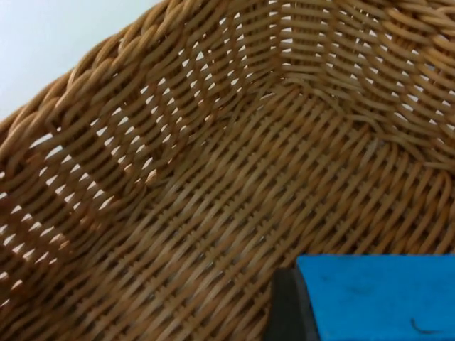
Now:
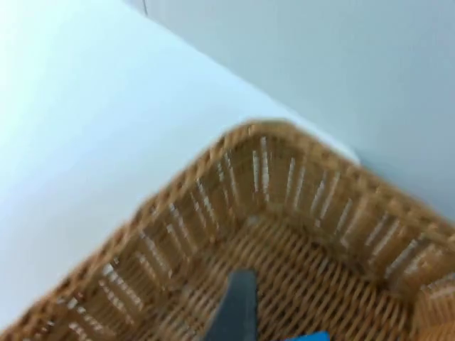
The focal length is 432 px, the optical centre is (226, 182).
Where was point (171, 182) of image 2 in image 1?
[143, 14]
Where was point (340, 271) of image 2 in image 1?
[396, 157]
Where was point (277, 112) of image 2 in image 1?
out of view
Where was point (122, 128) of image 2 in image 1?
out of view
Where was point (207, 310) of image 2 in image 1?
[202, 211]
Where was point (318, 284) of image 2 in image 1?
[363, 175]
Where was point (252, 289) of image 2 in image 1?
on the gripper
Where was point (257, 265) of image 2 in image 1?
[273, 152]
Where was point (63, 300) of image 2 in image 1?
out of view
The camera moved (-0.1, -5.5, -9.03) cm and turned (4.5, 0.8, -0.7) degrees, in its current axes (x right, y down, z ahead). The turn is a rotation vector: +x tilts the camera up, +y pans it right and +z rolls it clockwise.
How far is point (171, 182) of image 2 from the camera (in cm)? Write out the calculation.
In image 1: (143, 14)
Lens distortion: small
With the camera's turn undone = (143, 14) rotated by (-4.5, -0.8, 0.7) degrees = (141, 51)
Parallax in y = 51 - 182 = -131 px
Pixels from centre = 51 - 182 = -131 px
Depth = (focal length · move down - pixels from centre · move ahead) / parallax = (432 · (-5.5) - (-131) · (-9.03)) / (-131) = (-2376 - 1182.93) / (-131) = -3558.93 / (-131) = 27.2 cm
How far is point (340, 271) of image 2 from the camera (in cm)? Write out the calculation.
In image 1: (396, 157)
Lens distortion: small
With the camera's turn undone = (396, 157) rotated by (-4.5, -0.8, 0.7) degrees = (389, 193)
Parallax in y = 193 - 271 = -78 px
Pixels from centre = 193 - 182 = 11 px
Depth = (focal length · move down - pixels from centre · move ahead) / parallax = (432 · (-5.5) - 11 · (-9.03)) / (-78) = (-2376 - (-99.33)) / (-78) = -2276.67 / (-78) = 29.2 cm
